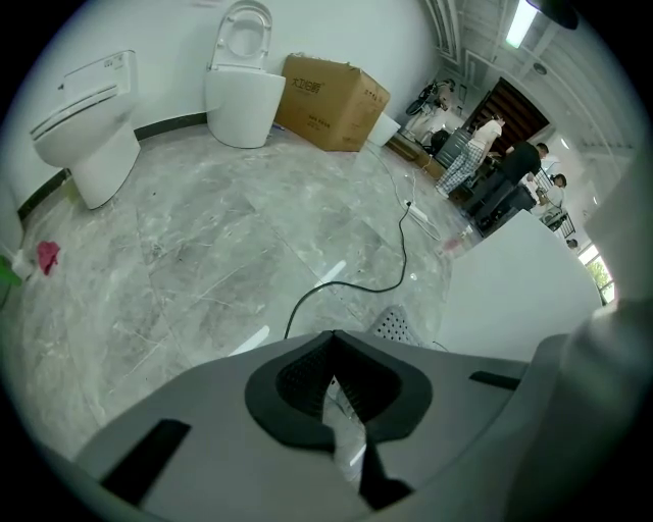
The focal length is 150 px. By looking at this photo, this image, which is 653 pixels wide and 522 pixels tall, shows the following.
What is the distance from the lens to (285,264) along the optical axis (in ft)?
1.474

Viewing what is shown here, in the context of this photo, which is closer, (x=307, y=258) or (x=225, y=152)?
(x=307, y=258)

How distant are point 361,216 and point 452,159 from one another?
3130mm

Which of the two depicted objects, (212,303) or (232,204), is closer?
(212,303)

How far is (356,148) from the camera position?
50.76 inches

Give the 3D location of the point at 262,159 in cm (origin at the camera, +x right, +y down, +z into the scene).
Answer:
(-35.7, -53.0, 71.9)

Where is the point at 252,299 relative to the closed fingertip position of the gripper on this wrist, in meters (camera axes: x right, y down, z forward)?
(-0.201, 0.055, 0.252)

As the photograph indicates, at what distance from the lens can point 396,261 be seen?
645 mm

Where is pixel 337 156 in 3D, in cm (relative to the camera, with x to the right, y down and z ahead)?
(6.8, -79.3, 109.0)

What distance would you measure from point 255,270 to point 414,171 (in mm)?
2535

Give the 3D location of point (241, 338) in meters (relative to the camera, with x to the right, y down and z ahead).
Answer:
(-0.202, 0.190, 0.304)

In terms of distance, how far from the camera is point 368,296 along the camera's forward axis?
495mm

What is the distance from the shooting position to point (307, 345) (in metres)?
0.085

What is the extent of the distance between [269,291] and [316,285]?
0.135 metres

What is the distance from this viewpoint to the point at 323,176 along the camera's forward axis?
2.686ft

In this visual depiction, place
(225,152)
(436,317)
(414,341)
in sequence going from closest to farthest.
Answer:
(414,341), (436,317), (225,152)

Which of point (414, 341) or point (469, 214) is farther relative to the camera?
point (469, 214)

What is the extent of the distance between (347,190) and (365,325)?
70.7 centimetres

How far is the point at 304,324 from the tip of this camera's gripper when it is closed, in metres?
0.301

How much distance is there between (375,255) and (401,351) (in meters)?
0.568

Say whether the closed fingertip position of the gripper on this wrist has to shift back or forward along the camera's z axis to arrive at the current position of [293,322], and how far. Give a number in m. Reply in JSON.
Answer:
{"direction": "forward", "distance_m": 0.260}

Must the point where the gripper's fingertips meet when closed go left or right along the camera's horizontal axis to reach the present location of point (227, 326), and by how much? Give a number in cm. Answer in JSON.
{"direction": "left", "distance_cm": 24.6}

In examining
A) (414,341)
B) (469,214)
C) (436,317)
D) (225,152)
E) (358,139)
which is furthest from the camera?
(469,214)

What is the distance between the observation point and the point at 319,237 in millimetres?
557

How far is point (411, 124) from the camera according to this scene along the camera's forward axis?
276.7cm

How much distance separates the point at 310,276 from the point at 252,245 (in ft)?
0.666

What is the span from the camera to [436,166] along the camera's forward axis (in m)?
2.332
